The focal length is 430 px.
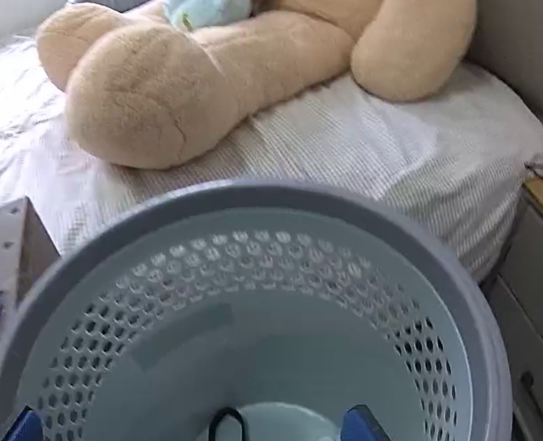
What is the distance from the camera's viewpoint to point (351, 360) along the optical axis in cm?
31.8

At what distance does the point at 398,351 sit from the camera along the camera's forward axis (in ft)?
0.869

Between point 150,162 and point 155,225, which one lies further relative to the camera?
point 150,162

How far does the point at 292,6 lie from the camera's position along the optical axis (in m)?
0.705

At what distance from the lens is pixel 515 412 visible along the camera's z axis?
2.042ft

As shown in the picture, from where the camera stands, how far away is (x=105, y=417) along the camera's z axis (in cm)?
26.7

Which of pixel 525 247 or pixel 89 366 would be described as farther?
pixel 525 247

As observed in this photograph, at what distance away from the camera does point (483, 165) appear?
0.532m

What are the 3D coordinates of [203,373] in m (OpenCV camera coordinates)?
(-0.059, 0.136, 0.360)

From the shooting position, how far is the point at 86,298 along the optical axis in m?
0.251

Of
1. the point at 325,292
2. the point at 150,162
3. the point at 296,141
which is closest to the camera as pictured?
the point at 325,292

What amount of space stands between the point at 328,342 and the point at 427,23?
1.638 feet

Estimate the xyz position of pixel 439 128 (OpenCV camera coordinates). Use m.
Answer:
(0.242, -0.138, 0.570)

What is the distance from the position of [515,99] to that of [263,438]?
26.17 inches

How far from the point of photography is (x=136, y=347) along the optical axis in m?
0.298

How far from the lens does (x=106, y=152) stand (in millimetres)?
446

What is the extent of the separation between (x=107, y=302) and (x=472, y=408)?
229 millimetres

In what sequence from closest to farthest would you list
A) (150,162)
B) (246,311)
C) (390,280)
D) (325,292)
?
1. (390,280)
2. (325,292)
3. (246,311)
4. (150,162)

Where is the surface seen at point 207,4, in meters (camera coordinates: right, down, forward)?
(-0.085, -0.353, 0.622)

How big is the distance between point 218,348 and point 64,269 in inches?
6.41

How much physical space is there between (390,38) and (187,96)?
13.87 inches

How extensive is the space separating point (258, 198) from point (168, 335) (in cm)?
13.3

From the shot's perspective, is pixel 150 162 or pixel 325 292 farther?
pixel 150 162
